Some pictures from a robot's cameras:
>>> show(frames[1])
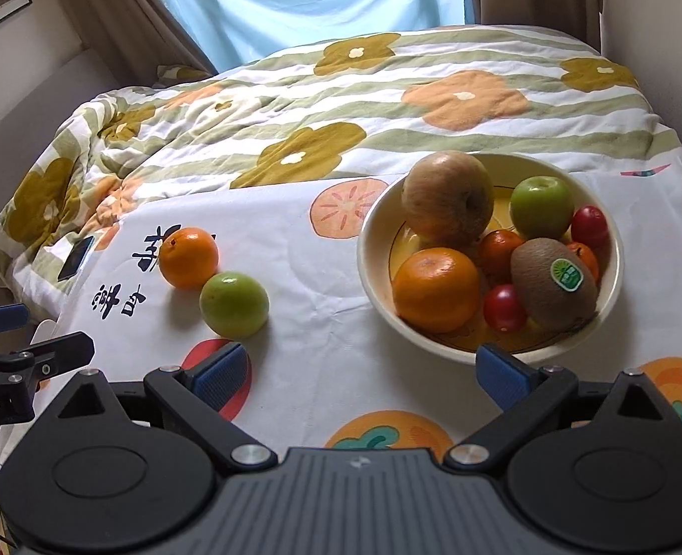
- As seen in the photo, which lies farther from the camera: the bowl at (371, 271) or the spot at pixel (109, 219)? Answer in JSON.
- {"answer": "spot at pixel (109, 219)"}
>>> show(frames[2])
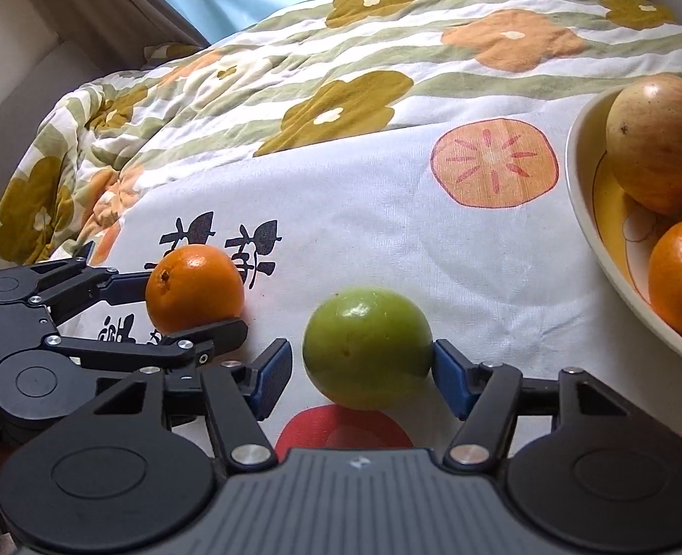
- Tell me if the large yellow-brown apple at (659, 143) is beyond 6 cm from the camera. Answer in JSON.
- {"answer": true}
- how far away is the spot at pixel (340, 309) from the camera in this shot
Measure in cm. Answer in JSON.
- {"answer_cm": 12.7}
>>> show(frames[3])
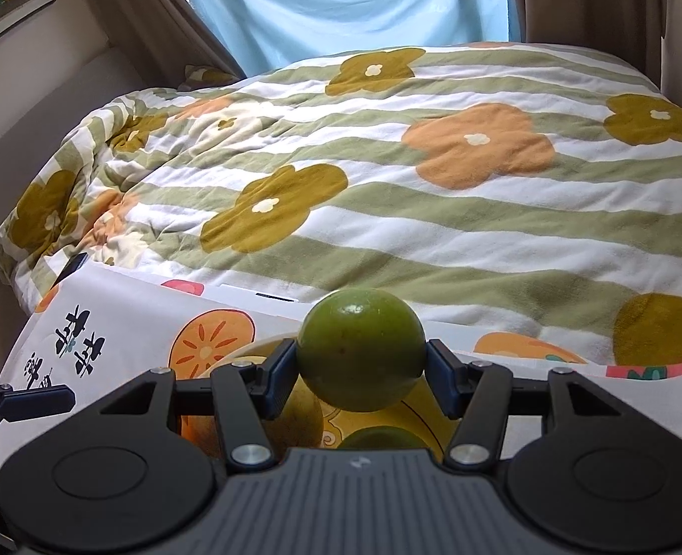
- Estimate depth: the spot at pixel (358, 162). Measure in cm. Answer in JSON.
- {"answer_cm": 67.5}
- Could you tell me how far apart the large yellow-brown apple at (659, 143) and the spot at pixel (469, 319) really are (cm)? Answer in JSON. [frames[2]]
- {"answer_cm": 12.7}
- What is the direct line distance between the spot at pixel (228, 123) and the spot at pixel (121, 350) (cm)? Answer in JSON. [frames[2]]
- {"answer_cm": 72.4}
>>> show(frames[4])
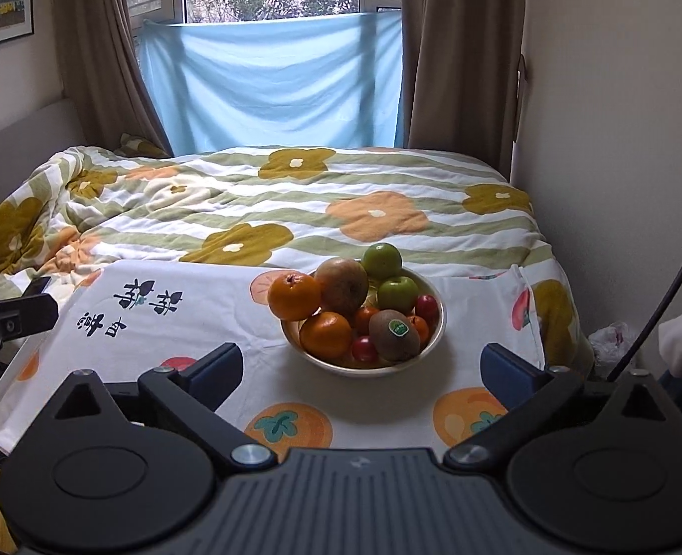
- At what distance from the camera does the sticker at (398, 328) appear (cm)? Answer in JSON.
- {"answer_cm": 38.6}
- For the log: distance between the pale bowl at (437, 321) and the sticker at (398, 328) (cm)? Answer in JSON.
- {"answer_cm": 7.7}
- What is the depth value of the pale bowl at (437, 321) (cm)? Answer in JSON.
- {"answer_cm": 43.8}
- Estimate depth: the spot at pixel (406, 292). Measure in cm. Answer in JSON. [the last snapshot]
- {"answer_cm": 45.0}
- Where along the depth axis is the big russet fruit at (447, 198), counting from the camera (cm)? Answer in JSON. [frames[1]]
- {"answer_cm": 24.1}
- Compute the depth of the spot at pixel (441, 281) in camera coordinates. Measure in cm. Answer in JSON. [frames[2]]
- {"answer_cm": 18.6}
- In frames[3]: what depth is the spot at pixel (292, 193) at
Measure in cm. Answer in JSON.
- {"answer_cm": 67.7}
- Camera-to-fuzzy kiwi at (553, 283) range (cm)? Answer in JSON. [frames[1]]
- {"answer_cm": 18.9}
